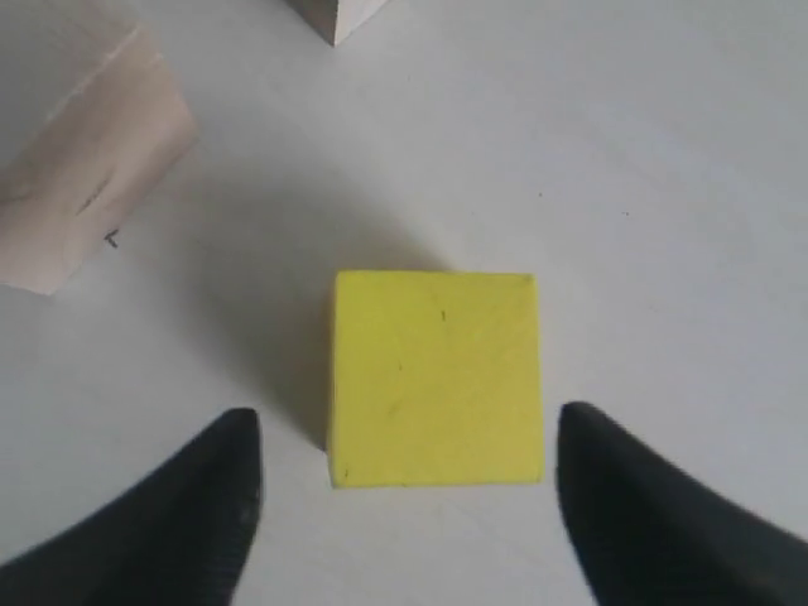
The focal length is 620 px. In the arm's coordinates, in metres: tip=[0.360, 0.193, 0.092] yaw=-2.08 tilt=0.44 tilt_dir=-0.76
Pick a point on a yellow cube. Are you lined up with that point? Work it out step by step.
Yellow cube: at (436, 403)
Spot straight below the gripper: (381, 412)
Error right in the image ≈ 0.016 m
Error up in the image ≈ 0.003 m
Image right, in the arm's axes = (cos(yaw), sin(yaw)) = (cos(-2.08), sin(-2.08)) = (-0.487, -0.873)
Image up, in the arm's axes = (-sin(yaw), cos(yaw)) = (0.873, -0.487)
Move = error right × image right + error up × image up = 0.016 × (-0.487, -0.873) + 0.003 × (0.873, -0.487) = (-0.005, -0.015) m
Target = tip + move = (0.360, 0.193) + (-0.005, -0.015) = (0.355, 0.178) m
Distance to move = √((-0.005)² + (-0.015)²) = 0.016 m
Lined up (within 0.02 m)? 0.016 < 0.02, so yes
